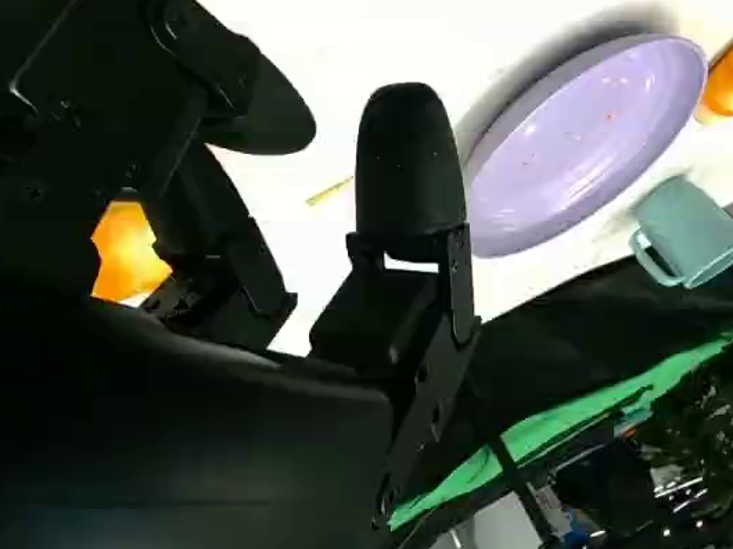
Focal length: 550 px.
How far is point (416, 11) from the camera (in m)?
0.229
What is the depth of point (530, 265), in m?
0.561
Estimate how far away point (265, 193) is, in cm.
27.6
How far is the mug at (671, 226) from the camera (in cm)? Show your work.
Actual span ≈ 10.5 cm
Edge pixels: (644, 199), (719, 273)
Span in the image = √((719 - 644)² + (273 - 199)²) = 105 px
Distance from the camera = focal length × actual span / span in the image = 550 × 10.5 / 105 = 55.0 cm
